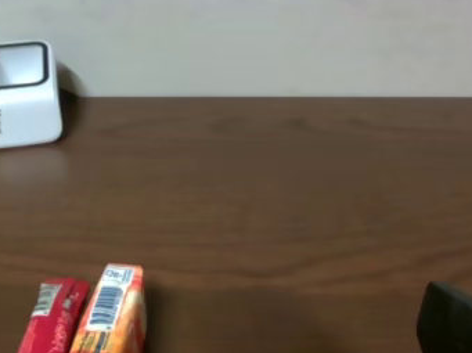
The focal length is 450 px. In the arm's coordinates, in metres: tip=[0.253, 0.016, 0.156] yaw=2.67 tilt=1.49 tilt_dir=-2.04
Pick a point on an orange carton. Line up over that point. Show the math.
Orange carton: pixel (108, 342)
Spot straight below the gripper: below the picture
Gap right in the picture ≈ -0.044 m
Gap up in the picture ≈ 0.086 m
Picture right, in the arm's axes = (cos(yaw), sin(yaw)) = (cos(2.67), sin(2.67)) = (-0.891, 0.454)
Picture up, in the arm's axes = (-sin(yaw), cos(yaw)) = (-0.454, -0.891)
Move = gap right × picture right + gap up × picture up = -0.044 × (-0.891, 0.454) + 0.086 × (-0.454, -0.891) = (0.000, -0.097) m
New position = tip + move = (0.253, 0.016) + (0.000, -0.097) = (0.253, -0.081) m
Distance to move = √(0.000² + (-0.097)²) = 0.097 m
Lined up already (within 0.02 m)? 0.097 ≥ 0.02, so no
